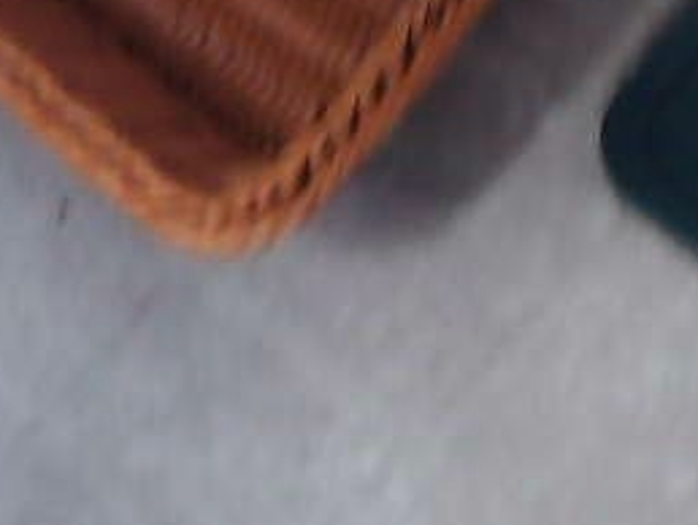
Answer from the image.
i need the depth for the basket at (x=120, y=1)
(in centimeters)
The basket at (x=120, y=1) sits about 41.4 centimetres away.
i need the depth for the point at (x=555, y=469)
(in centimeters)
The point at (x=555, y=469) sits about 34.4 centimetres away.
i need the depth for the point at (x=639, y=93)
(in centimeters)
The point at (x=639, y=93) sits about 36.1 centimetres away.
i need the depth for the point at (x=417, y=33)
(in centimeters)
The point at (x=417, y=33) sits about 32.5 centimetres away.
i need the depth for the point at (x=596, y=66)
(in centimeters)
The point at (x=596, y=66) sits about 37.1 centimetres away.
